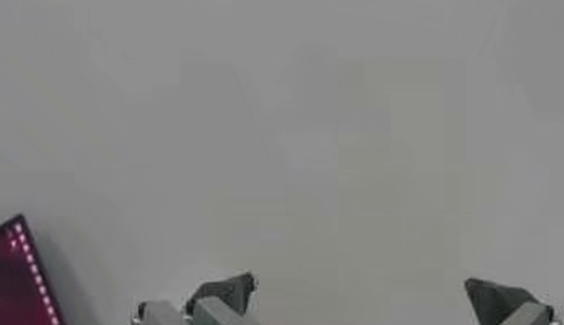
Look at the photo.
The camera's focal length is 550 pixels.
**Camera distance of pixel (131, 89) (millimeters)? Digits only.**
795

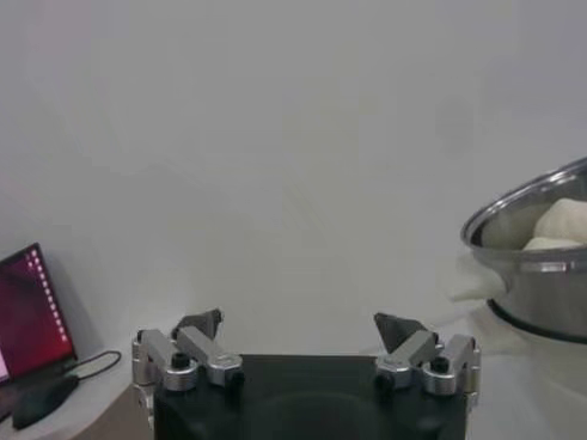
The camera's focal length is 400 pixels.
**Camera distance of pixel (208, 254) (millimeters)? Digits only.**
749

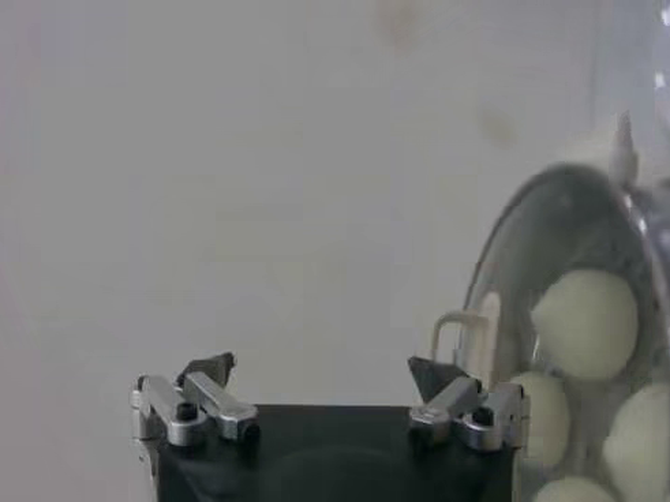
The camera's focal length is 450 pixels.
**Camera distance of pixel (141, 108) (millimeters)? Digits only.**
726

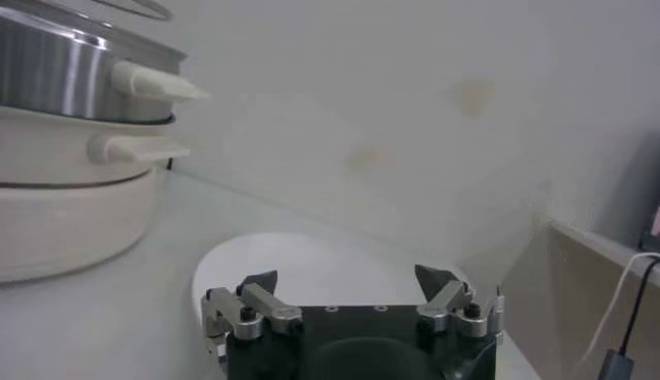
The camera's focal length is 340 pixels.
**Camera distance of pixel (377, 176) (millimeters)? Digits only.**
673

